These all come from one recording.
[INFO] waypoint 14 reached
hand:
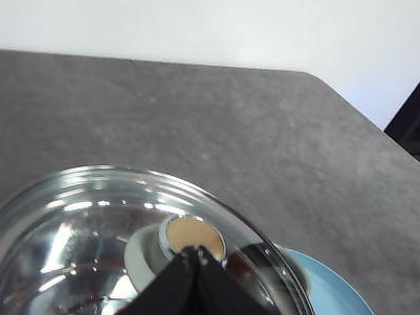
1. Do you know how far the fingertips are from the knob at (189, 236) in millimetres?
approx. 160 mm
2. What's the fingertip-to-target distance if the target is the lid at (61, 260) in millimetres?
approx. 252 mm
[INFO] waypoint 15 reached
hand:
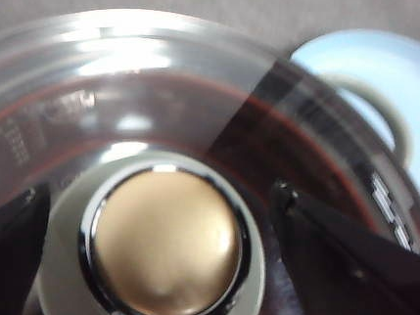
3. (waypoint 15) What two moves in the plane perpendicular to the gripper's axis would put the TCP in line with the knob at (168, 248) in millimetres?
2 mm to the right and 7 mm down
